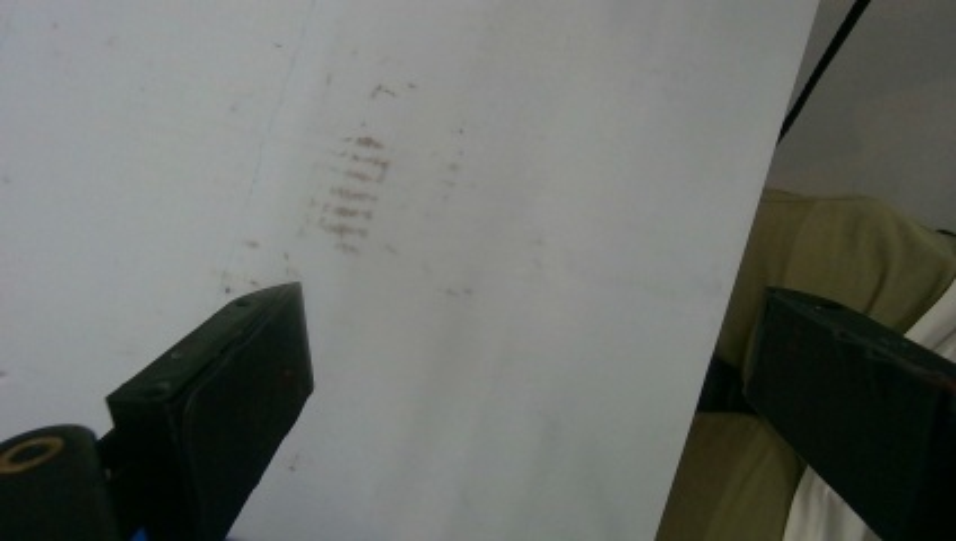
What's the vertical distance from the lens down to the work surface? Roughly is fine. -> The camera is at 30 cm.
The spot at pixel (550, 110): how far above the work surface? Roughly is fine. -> Its height is 0 cm.
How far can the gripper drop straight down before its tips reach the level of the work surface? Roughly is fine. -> I'd estimate 18 cm.
